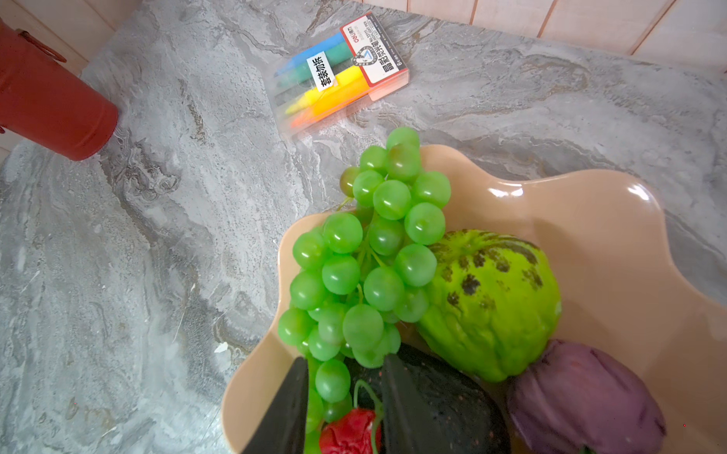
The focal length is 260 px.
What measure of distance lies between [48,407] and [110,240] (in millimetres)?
152

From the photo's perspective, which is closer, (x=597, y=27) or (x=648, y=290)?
(x=648, y=290)

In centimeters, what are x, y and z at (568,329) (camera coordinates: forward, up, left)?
(16.3, -5.5, -11.8)

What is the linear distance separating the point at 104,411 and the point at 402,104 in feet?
1.233

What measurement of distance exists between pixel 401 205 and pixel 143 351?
0.874 feet

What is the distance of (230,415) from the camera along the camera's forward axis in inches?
5.69

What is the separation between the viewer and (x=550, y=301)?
4.87 inches

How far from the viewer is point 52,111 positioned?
0.863 ft

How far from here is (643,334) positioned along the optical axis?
140 millimetres

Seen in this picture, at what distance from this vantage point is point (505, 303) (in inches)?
4.67

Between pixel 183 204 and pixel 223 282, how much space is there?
101 millimetres

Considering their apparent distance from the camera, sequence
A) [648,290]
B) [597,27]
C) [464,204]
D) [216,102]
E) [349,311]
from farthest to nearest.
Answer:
[216,102] → [597,27] → [464,204] → [648,290] → [349,311]

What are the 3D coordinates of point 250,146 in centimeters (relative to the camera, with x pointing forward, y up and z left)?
(27.2, 8.2, 12.3)

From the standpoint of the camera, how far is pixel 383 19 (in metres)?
0.293

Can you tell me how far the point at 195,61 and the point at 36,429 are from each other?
1.343ft

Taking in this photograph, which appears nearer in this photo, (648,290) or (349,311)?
(349,311)

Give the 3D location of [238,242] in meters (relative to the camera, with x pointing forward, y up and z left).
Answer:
(0.241, -0.014, 0.120)

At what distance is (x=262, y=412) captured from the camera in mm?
155

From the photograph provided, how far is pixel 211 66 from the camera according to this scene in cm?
32.3

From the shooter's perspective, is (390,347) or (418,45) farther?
(418,45)

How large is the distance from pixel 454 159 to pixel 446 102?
10.2cm

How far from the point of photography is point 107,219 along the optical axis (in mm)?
277

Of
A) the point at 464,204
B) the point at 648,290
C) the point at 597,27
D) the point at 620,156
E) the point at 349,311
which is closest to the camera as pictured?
the point at 349,311
